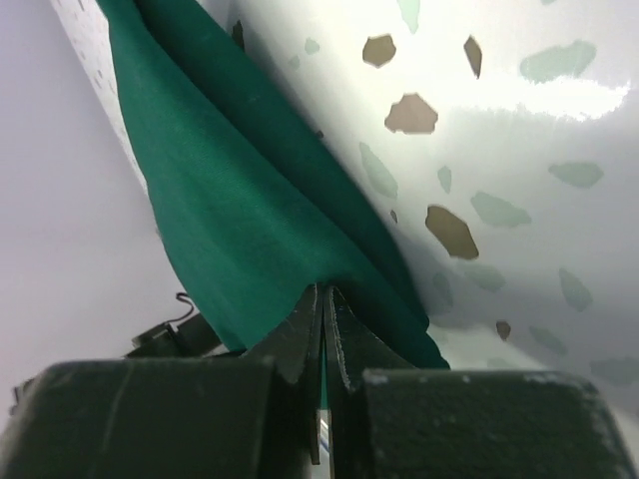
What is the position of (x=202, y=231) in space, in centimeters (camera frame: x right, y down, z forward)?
(-6.0, -0.7, 18.9)

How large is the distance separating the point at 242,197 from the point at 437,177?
0.071m

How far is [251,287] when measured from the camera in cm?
18.2

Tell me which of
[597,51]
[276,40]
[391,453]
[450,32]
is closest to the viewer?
[391,453]

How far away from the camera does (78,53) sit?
575 millimetres

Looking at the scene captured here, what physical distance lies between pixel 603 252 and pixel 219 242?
0.482 ft

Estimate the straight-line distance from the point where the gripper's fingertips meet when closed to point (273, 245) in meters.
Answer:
0.026

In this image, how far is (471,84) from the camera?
93 millimetres

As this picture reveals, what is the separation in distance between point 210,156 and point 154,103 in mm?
33

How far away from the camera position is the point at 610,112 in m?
0.073

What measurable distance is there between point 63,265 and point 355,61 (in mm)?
783

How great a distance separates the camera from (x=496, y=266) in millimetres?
115

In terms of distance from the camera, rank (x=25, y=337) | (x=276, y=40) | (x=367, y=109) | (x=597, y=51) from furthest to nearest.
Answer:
(x=25, y=337), (x=276, y=40), (x=367, y=109), (x=597, y=51)

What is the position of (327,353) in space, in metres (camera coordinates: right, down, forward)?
(0.000, 0.023, 0.084)

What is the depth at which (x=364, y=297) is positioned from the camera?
13.3 centimetres

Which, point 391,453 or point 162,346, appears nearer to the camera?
point 391,453

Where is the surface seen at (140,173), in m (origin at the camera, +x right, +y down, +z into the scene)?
(-0.327, -0.127, 0.682)

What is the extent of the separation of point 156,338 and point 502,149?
56.4cm

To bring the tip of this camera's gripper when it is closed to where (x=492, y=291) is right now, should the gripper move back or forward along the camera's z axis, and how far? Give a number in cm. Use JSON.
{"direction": "back", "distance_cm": 2.8}

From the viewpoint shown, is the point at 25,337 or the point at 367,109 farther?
the point at 25,337

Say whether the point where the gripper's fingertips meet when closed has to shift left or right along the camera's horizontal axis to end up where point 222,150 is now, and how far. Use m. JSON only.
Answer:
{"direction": "left", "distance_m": 0.037}

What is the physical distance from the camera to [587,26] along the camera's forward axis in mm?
70

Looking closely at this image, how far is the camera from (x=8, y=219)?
639mm

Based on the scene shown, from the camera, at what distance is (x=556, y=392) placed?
32 mm

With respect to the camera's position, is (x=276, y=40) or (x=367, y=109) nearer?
(x=367, y=109)

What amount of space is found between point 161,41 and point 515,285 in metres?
0.159

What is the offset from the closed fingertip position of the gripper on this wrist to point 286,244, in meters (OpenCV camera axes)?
(-0.014, -0.018, -0.006)
